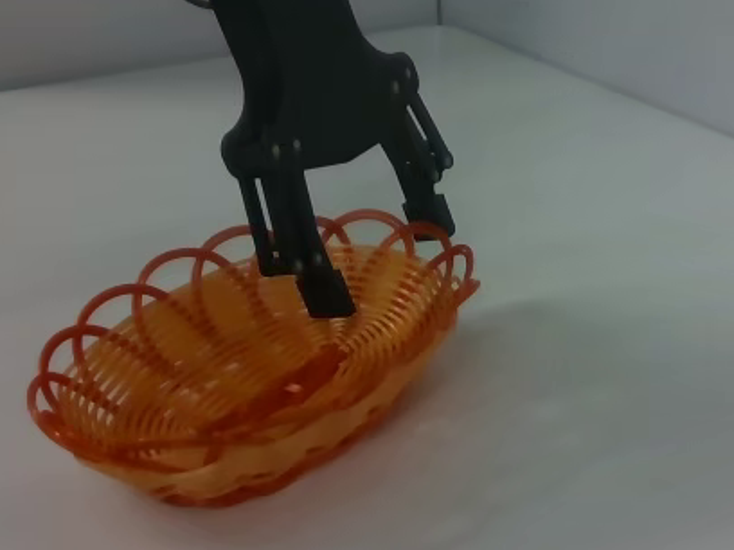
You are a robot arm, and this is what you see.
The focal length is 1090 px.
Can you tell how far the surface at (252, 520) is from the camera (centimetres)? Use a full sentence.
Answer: The surface at (252, 520) sits 33.8 cm from the camera.
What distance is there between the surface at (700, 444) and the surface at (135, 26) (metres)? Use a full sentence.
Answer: The distance from the surface at (700, 444) to the surface at (135, 26) is 0.615 m.
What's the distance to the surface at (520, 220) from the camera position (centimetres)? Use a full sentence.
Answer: Seen from the camera, the surface at (520, 220) lies at a depth of 54.0 cm.
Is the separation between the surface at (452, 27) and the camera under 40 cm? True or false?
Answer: False.
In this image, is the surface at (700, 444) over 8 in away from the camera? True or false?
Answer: True.
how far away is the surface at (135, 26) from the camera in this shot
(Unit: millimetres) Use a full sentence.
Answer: The surface at (135, 26) lies at roughly 844 mm from the camera.
